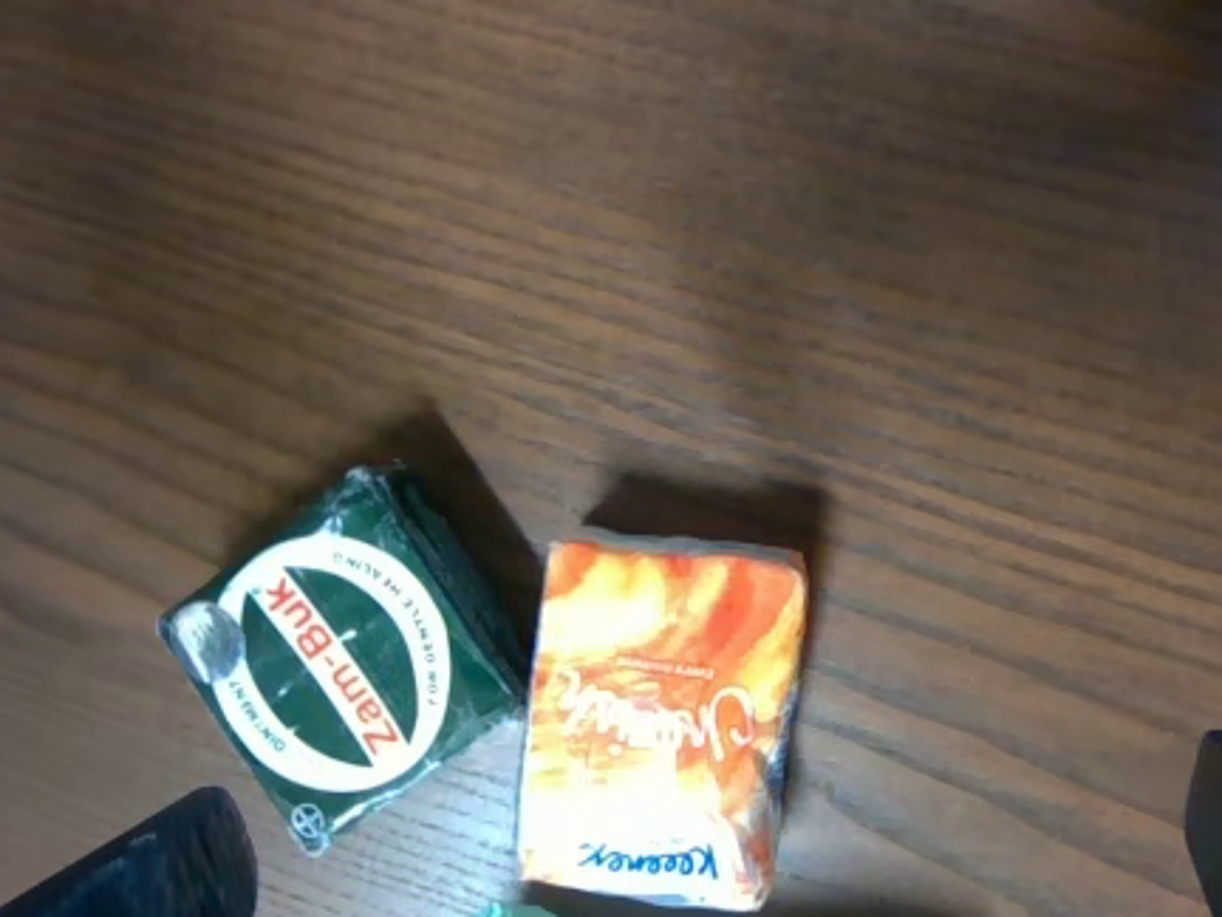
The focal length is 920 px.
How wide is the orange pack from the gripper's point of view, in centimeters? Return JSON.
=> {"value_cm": 5.2}
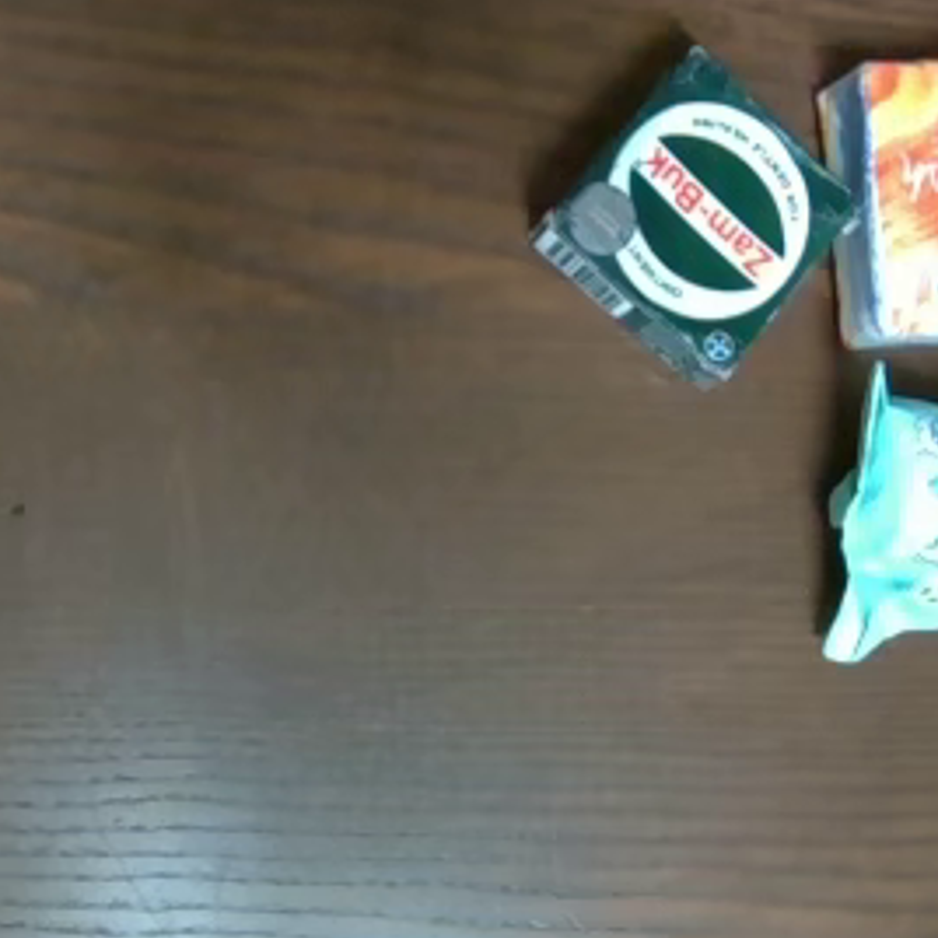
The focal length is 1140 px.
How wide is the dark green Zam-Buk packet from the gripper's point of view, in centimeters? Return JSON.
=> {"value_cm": 6.1}
